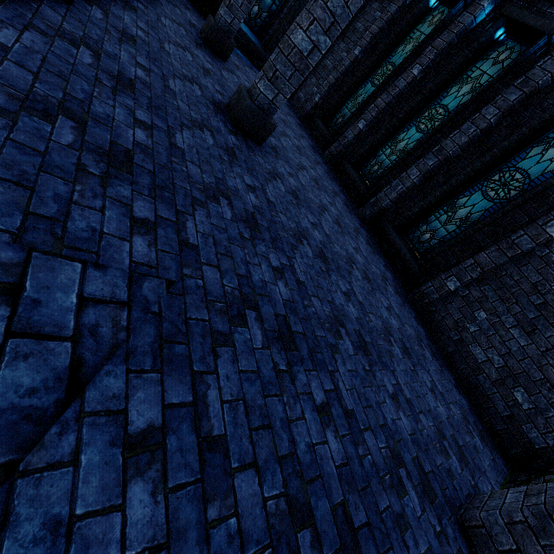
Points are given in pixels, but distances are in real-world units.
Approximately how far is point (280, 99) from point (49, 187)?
423 cm

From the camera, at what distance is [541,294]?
205 inches

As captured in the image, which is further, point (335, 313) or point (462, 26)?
point (462, 26)

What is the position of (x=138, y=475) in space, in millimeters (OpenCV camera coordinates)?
(-628, 898, 1252)

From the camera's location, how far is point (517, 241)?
18.3 feet

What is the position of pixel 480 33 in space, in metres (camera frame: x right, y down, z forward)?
(5.38, -6.44, 7.32)

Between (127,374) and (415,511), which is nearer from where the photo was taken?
(127,374)

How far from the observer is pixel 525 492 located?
9.60ft

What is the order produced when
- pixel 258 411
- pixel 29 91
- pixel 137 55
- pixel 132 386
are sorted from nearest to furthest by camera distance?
1. pixel 132 386
2. pixel 258 411
3. pixel 29 91
4. pixel 137 55

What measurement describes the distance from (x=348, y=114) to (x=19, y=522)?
39.8 feet

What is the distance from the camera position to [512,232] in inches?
231

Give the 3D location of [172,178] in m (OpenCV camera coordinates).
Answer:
(-1.03, -0.97, 2.75)

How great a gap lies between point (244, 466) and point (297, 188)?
492cm

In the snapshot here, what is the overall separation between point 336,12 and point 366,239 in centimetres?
462

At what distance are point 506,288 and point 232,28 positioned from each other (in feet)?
28.8

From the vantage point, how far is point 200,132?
3818mm

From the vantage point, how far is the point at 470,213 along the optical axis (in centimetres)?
673

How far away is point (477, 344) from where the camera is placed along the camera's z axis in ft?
18.7

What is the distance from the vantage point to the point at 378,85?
9.15 meters

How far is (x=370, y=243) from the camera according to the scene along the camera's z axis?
289 inches

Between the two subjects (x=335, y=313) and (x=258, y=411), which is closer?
(x=258, y=411)

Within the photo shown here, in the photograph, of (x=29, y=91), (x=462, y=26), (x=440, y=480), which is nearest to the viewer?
(x=29, y=91)

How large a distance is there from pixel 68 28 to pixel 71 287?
3.30 m
